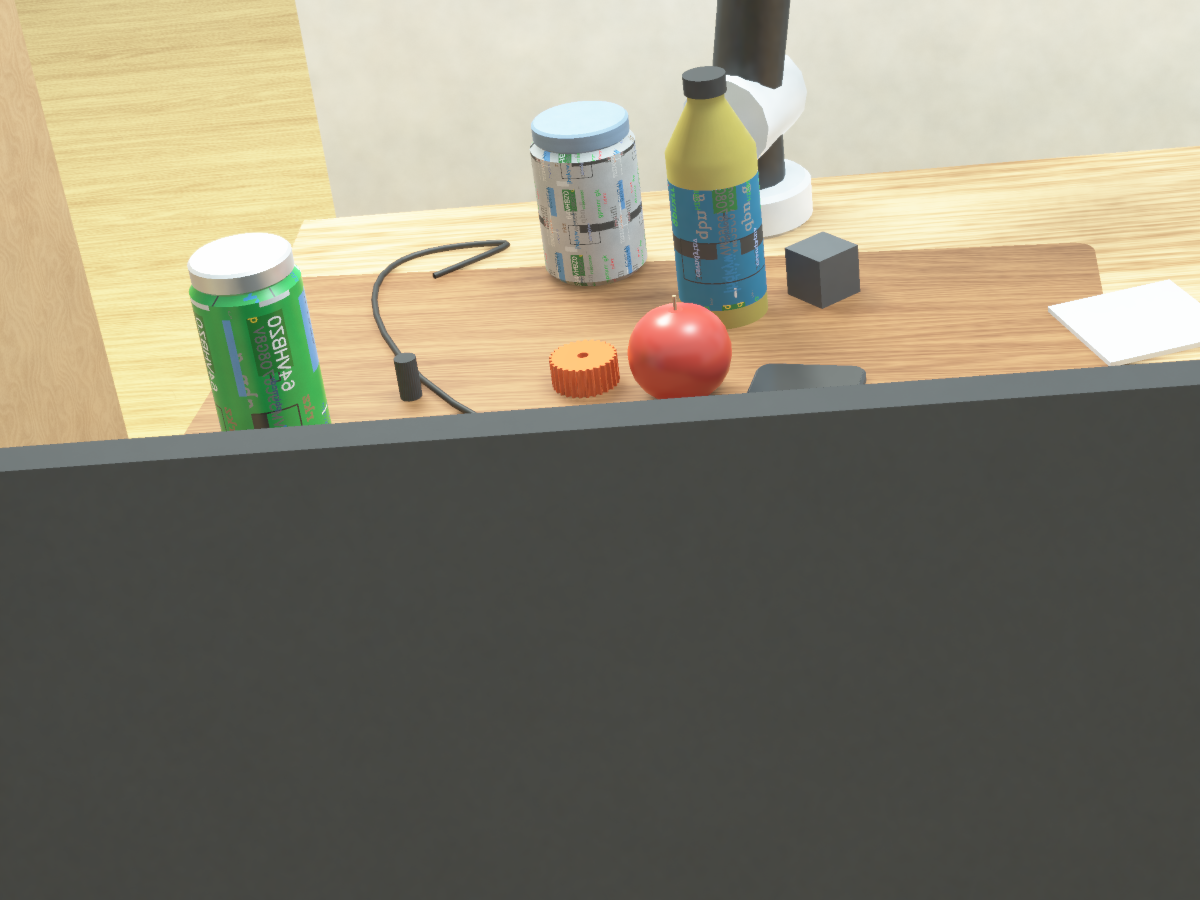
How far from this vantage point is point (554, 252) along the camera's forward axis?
4.967ft

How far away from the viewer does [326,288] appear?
1570mm

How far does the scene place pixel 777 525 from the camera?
0.802 metres

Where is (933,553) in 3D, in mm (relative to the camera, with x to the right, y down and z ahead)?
(134, 42, 806)

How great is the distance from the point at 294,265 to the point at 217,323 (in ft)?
0.215

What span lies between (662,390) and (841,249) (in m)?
0.208

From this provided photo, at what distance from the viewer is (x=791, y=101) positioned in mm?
1542

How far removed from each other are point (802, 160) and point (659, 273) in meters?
0.357

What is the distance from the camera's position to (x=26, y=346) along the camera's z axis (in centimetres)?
159.9

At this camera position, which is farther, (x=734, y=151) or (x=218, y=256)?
(x=734, y=151)

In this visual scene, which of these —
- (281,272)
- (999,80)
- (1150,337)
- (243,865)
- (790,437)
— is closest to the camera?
(790,437)

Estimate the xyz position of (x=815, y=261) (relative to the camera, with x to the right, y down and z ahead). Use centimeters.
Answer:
(15.4, -13.5, 142.8)

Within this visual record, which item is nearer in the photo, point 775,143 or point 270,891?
point 270,891

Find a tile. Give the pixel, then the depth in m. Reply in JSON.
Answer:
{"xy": [1134, 322], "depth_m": 1.365}

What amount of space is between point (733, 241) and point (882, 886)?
2.002 ft

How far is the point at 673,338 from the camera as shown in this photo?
4.282 feet

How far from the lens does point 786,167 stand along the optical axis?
62.69 inches

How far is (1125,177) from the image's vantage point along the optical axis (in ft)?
5.213
